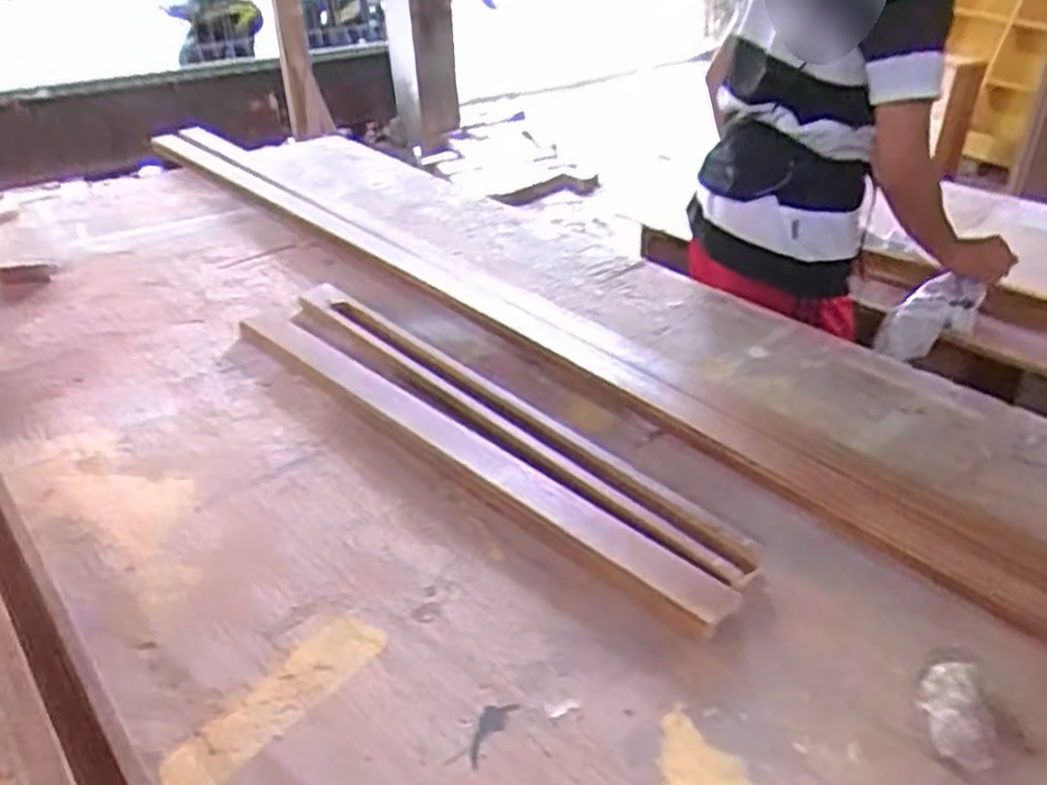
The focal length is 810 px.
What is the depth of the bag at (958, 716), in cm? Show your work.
Edges: (939, 662), (976, 771)
Actual span ≈ 10.4 cm
Span in pixels = √((976 − 939)² + (771 − 662)²) = 115 px
Distance = focal length × actual span ÷ span in pixels = 810 × 10.4 ÷ 115 = 73.3 cm
